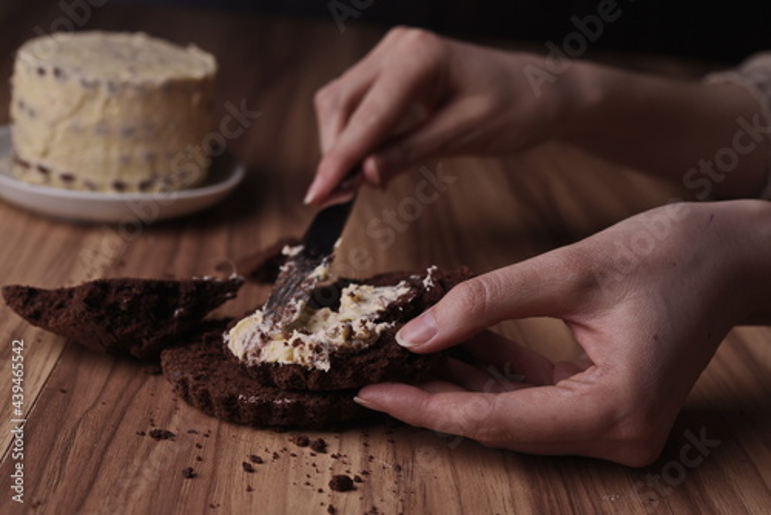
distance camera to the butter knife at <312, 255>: 57.2 centimetres.
